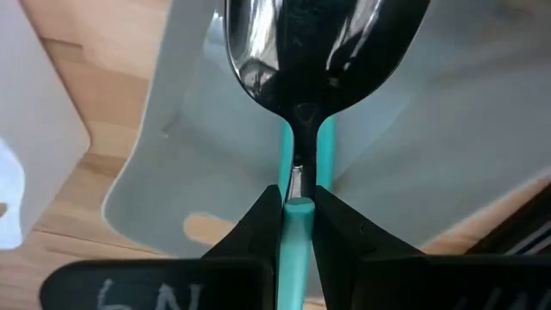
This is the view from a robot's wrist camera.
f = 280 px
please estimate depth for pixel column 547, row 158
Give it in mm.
It's about 163 mm away.
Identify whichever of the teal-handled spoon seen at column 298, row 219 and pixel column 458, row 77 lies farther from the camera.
Pixel column 458, row 77 is further.
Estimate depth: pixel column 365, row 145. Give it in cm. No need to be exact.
I'd say 18 cm.
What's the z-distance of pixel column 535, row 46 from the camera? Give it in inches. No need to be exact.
That's 5 in.
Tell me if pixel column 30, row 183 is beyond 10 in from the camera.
nope
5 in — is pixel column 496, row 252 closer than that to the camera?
nope
